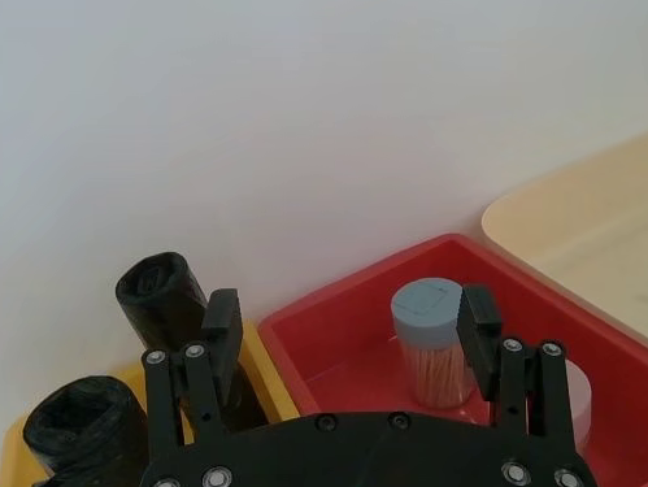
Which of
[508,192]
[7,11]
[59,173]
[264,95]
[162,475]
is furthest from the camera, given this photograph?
[508,192]

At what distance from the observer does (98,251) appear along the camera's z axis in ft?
1.068

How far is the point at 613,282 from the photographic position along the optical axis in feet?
1.493

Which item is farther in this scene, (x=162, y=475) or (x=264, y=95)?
(x=264, y=95)

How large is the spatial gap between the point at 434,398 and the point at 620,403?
0.379 ft

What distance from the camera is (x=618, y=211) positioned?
0.507 meters

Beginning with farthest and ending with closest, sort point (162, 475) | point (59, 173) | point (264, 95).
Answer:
point (264, 95), point (59, 173), point (162, 475)

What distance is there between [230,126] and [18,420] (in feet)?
0.830

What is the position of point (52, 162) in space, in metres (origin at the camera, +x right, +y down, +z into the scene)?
(-0.157, -0.046, 0.298)

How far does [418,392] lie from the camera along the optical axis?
0.360 m

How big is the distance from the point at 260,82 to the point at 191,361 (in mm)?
228

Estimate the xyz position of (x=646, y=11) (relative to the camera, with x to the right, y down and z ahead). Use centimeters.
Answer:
(27.4, -19.8, 43.1)

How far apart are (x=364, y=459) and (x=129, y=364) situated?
0.304 metres

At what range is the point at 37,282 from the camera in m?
0.319

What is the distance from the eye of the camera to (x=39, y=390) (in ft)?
1.160

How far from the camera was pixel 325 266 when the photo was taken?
0.400 meters

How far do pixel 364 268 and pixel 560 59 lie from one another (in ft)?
0.775

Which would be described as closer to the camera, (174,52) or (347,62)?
(174,52)

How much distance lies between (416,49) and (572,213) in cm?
23.3

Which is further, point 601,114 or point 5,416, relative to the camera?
point 601,114

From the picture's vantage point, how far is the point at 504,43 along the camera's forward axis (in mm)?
392

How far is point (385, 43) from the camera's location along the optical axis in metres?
0.354

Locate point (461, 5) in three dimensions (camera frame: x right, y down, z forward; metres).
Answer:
(0.098, -0.170, 0.366)
